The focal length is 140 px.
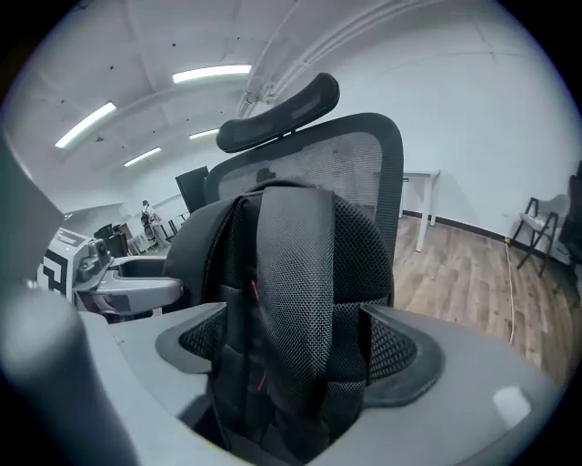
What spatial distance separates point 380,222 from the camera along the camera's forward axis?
23.0 centimetres

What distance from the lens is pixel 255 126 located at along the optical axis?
0.329 metres

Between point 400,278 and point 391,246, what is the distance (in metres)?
1.144

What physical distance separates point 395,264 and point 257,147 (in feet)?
4.762

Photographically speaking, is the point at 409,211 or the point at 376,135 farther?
the point at 409,211

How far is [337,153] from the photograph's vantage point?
264mm

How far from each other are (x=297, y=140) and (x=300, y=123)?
0.041 metres

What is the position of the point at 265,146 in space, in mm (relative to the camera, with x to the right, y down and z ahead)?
(-65, -233, 323)

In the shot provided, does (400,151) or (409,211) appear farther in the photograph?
(409,211)

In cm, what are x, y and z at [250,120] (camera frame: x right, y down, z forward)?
(-12.3, -35.1, 33.9)

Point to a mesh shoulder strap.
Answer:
[296, 273]

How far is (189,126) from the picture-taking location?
3002mm

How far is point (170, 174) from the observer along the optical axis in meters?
3.749

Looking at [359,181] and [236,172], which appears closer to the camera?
[359,181]

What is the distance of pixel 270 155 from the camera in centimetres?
32.6

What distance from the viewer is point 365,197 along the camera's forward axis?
0.254 m

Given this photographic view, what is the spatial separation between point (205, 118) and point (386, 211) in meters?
5.379

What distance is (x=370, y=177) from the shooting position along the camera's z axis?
0.240 metres
